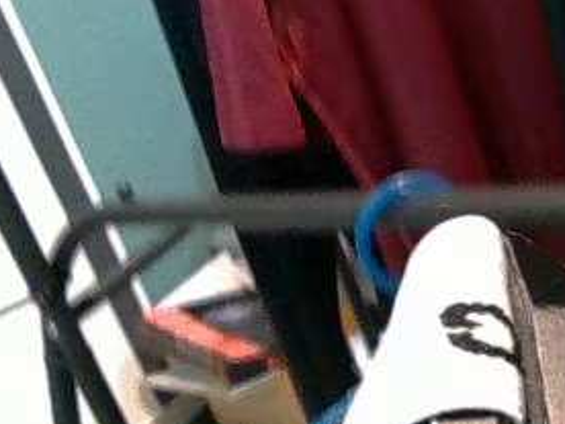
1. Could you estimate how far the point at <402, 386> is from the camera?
The distance between the lens and the point at <402, 386> is 7.5 cm.
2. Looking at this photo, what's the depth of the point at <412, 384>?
Measured from the camera, the point at <412, 384> is 7.5 cm away.
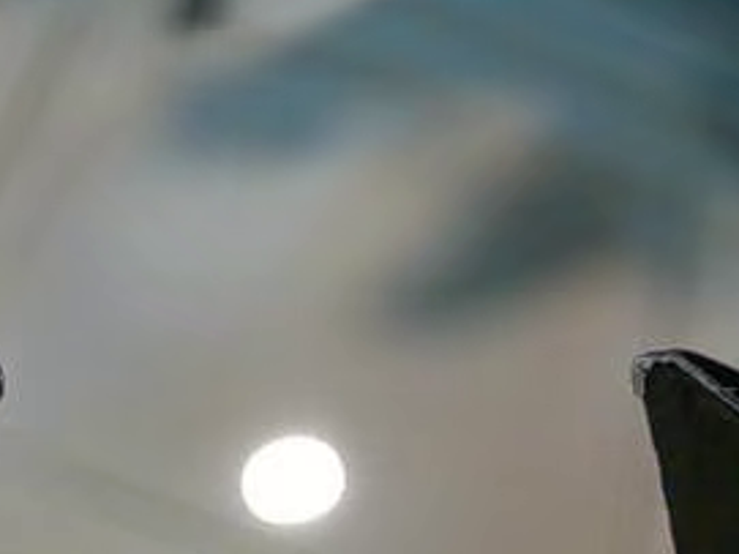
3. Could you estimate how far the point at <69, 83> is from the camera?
The distance between the lens and the point at <69, 83> is 85.2 cm.
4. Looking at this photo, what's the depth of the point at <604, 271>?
Measured from the camera, the point at <604, 271> is 90.7 cm away.
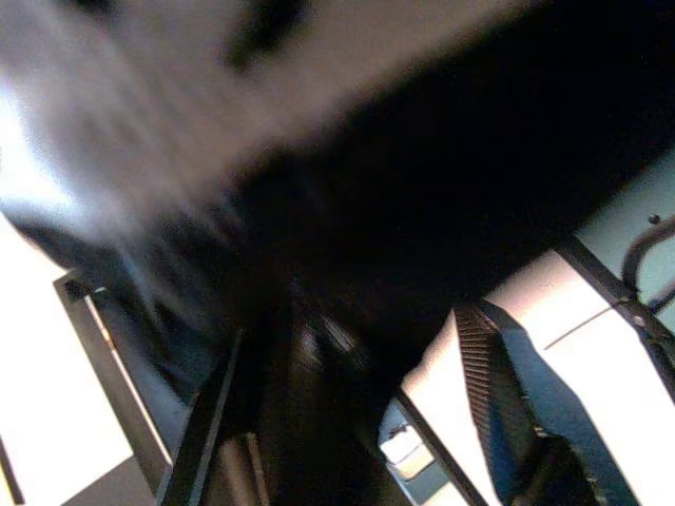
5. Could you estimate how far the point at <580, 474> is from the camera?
The distance between the lens and the point at <580, 474> is 6.0 cm.
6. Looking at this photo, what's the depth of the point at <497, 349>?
Measured from the camera, the point at <497, 349> is 7.8 cm away.
